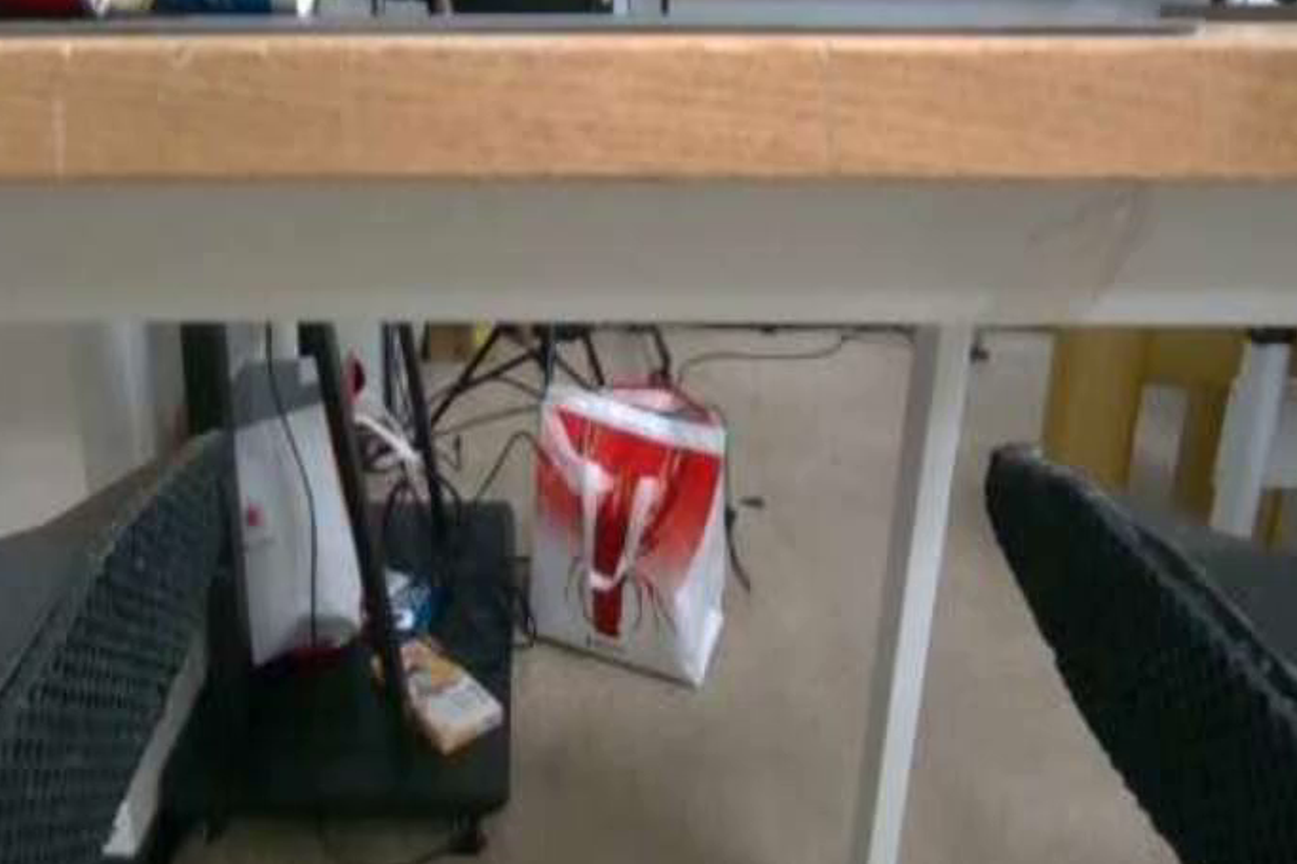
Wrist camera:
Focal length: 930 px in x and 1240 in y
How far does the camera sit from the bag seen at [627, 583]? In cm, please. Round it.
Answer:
139
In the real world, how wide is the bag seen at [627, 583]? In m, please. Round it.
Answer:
0.29
